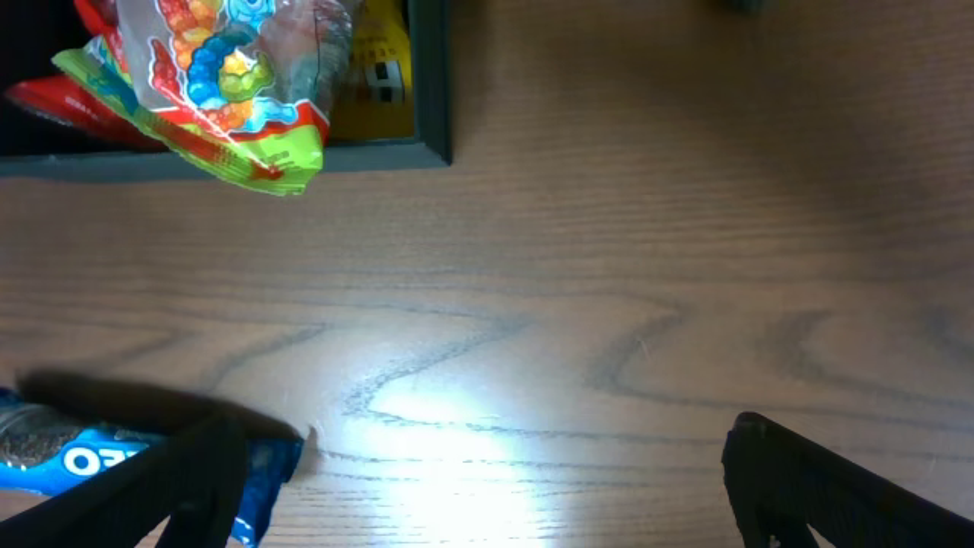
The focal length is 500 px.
Query: From the camera's view, which side of the gripper, left or right, is the same side the Oreo packet at 58,449 is on?
Result: Left.
Query: Say the Haribo bag at 215,75 is blown leftward. Does it drift toward the middle or the edge of the image?
Result: The edge.
Query: Hit the Haribo bag at 215,75 sideways toward the farthest side edge of the frame. Which way is that, left or right?
Result: Right.
